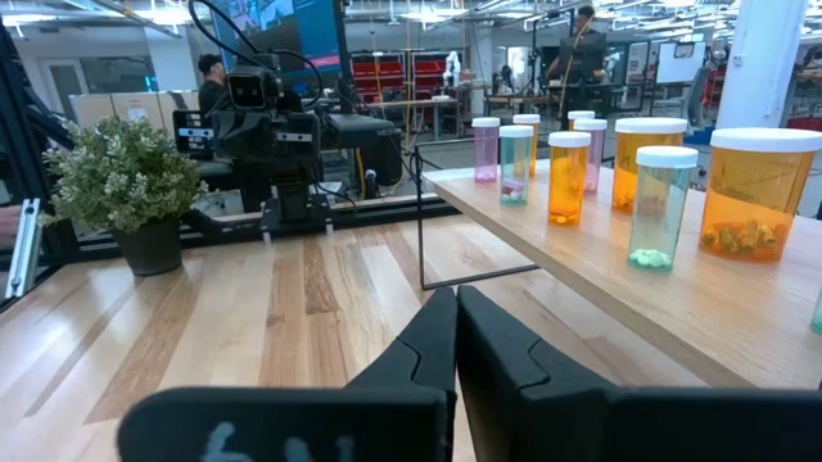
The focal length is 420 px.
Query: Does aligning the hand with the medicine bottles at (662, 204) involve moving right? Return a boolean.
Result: True
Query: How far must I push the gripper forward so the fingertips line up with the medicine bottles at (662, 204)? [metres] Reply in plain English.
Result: 0.111 m along the approach axis.
